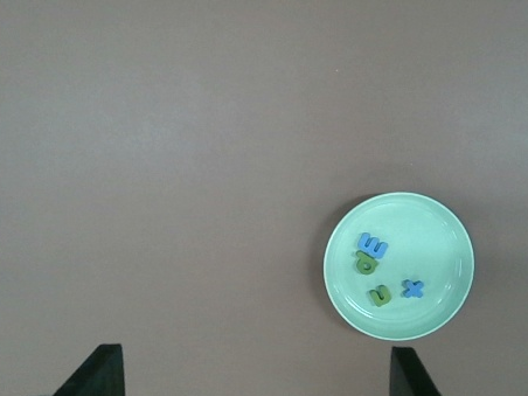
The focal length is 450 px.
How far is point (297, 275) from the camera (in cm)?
62.5
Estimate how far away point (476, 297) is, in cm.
62.8
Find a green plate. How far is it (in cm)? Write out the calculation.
Location: (428, 251)
Edge pixels: (324, 266), (473, 266)
Size in the image = 473 - 324 = 149 px
Actual size: about 19.8 cm
Depth = focal length * actual size / size in the image = 450 * 19.8 / 149 = 59.8 cm
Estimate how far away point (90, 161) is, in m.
0.611
